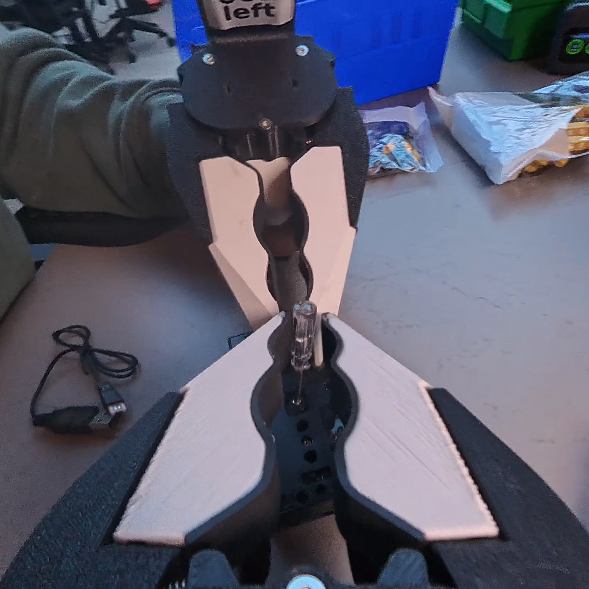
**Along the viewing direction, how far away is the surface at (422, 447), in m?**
About 0.074 meters.

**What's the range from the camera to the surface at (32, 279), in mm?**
About 335 millimeters.

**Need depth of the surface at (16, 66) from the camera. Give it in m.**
About 0.347 meters.

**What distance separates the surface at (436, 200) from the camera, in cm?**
About 32.7 centimeters.

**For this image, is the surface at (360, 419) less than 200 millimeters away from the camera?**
Yes.

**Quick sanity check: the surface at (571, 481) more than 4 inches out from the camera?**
Yes.

